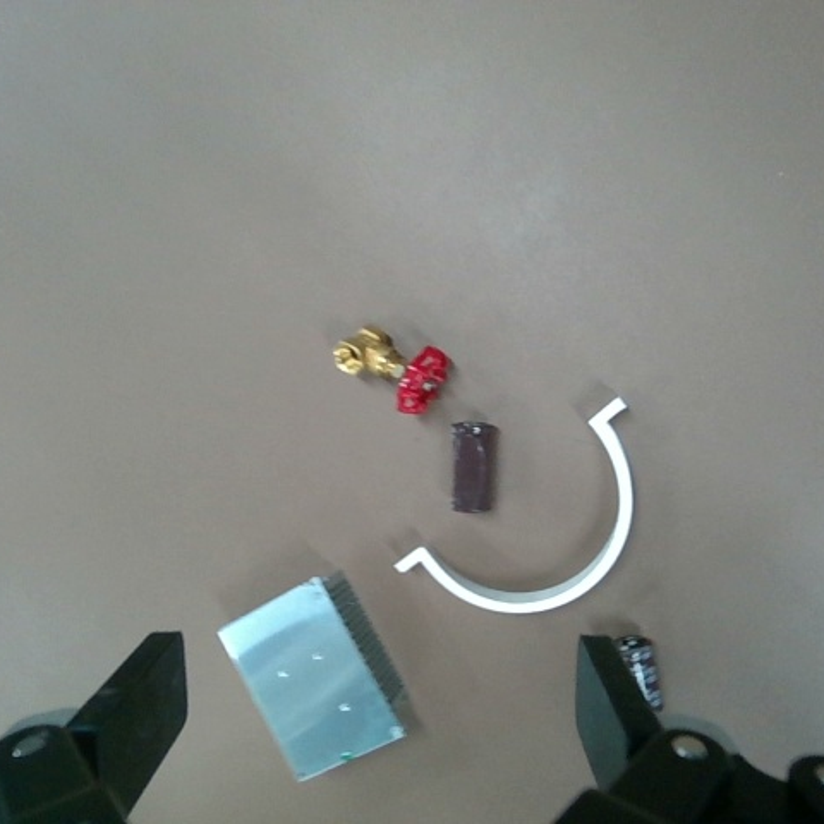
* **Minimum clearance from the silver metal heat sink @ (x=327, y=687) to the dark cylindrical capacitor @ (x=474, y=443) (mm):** 106 mm
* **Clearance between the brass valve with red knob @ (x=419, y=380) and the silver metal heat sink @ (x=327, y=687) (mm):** 136 mm
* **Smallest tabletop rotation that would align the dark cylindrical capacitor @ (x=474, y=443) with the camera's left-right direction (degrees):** 89 degrees
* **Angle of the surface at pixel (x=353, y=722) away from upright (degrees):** 90 degrees
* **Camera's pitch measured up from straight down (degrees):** 16 degrees
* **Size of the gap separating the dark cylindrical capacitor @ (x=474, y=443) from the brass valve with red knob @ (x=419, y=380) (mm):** 22 mm
